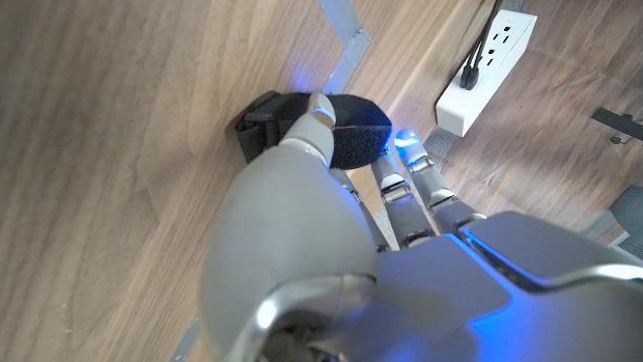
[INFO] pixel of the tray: Not visible
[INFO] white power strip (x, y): (487, 63)
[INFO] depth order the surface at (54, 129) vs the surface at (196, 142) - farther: The surface at (196, 142)
